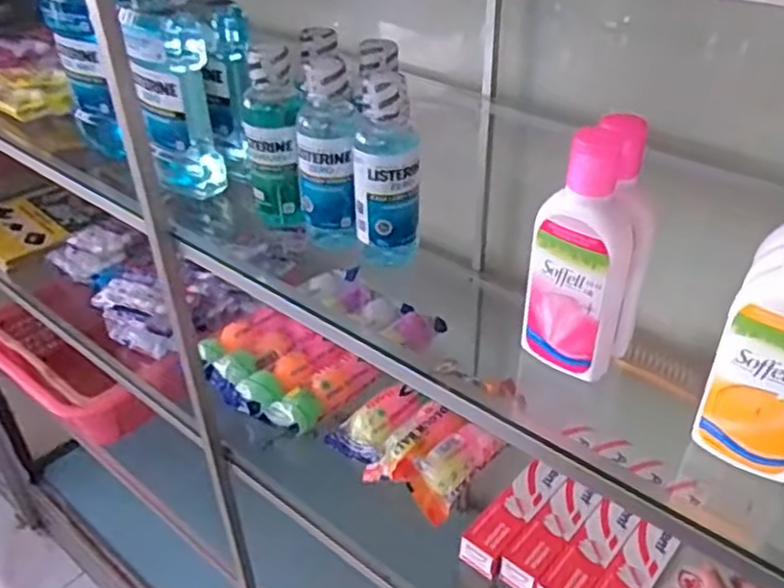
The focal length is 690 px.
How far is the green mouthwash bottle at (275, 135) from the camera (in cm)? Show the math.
Edge pixels: (270, 42), (272, 229)
Physical size ≈ 12.7 cm
Size in pixels = √((272 − 270)² + (229 − 42)²) = 187 px
Distance from the camera = focal length × physical size ÷ size in pixels = 690 × 12.7 ÷ 187 = 46.9 cm
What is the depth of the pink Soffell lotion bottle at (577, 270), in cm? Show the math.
Edge pixels: (596, 126), (564, 373)
Physical size ≈ 12.5 cm
Size in pixels = √((596 − 564)² + (373 − 126)²) = 249 px
Distance from the camera = focal length × physical size ÷ size in pixels = 690 × 12.5 ÷ 249 = 34.6 cm
